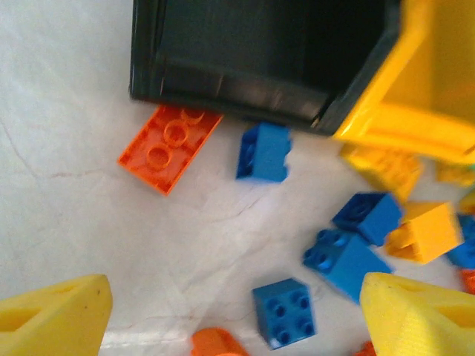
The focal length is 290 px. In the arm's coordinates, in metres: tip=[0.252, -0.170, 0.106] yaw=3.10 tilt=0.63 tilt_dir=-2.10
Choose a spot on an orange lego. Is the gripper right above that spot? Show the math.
Orange lego: pixel (167, 144)
Going straight down, the gripper lands at: (187, 249)
Offset right in the picture ≈ -0.015 m
Offset up in the picture ≈ 0.060 m
Picture right, in the arm's axes = (cos(yaw), sin(yaw)) = (cos(3.10), sin(3.10)) = (-0.999, 0.042)
Picture up, in the arm's axes = (-sin(yaw), cos(yaw)) = (-0.042, -0.999)
Move = offset right * picture right + offset up * picture up = -0.015 * (-0.999, 0.042) + 0.060 * (-0.042, -0.999) = (0.012, -0.061) m
Target = tip + move = (0.252, -0.170) + (0.012, -0.061) = (0.264, -0.231) m
Distance to move = sqrt(0.012^2 + (-0.061)^2) = 0.062 m
Lined up (within 0.02 m)? 0.062 >= 0.02, so no
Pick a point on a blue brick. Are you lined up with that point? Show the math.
Blue brick: pixel (283, 302)
Going straight down, the gripper lands at: (187, 249)
Offset right in the picture ≈ 0.054 m
Offset up in the picture ≈ -0.032 m
Picture right, in the arm's axes = (cos(yaw), sin(yaw)) = (cos(3.10), sin(3.10)) = (-0.999, 0.042)
Picture up, in the arm's axes = (-sin(yaw), cos(yaw)) = (-0.042, -0.999)
Move = offset right * picture right + offset up * picture up = 0.054 * (-0.999, 0.042) + (-0.032) * (-0.042, -0.999) = (-0.053, 0.034) m
Target = tip + move = (0.252, -0.170) + (-0.053, 0.034) = (0.199, -0.136) m
Distance to move = sqrt((-0.053)^2 + 0.034^2) = 0.063 m
Lined up (within 0.02 m)? 0.063 >= 0.02, so no
